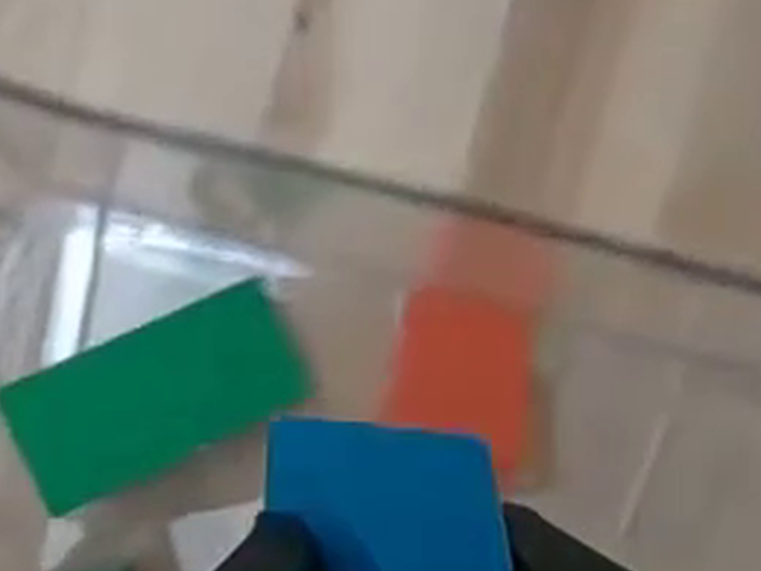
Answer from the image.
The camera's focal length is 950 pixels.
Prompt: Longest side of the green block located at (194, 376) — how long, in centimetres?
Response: 7

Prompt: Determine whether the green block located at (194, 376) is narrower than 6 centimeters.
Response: yes

